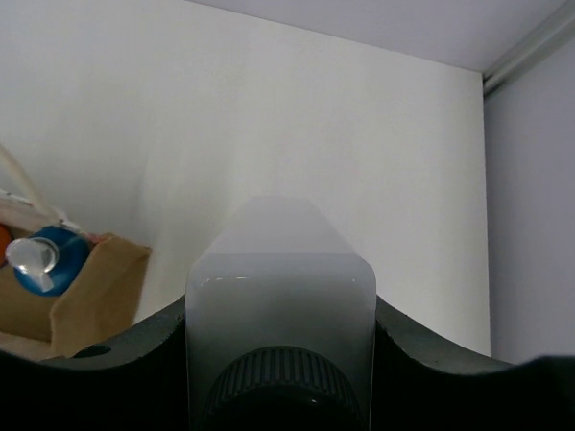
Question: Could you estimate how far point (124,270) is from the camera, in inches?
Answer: About 15.2 inches from the camera.

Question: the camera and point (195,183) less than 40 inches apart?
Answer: yes

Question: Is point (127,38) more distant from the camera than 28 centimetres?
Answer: yes

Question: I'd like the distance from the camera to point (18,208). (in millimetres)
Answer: 347 millimetres, roughly.

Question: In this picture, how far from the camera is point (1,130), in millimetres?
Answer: I'd estimate 446 millimetres.

